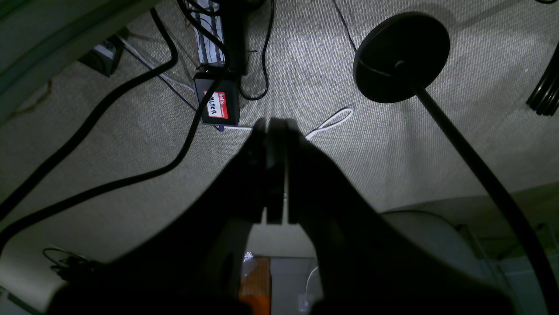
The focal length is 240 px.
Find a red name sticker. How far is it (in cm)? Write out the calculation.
Position in the image: (216, 105)
Endpoints: (215, 92), (218, 117)
Apparent size = √((218 − 215)² + (117 − 92)²) = 25 px
True size ≈ 6.4 cm
Depth = focal length × true size / apparent size = 240 × 6.4 / 25 = 61.4 cm
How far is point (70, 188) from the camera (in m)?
0.98
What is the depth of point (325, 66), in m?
0.61
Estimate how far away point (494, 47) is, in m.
0.57
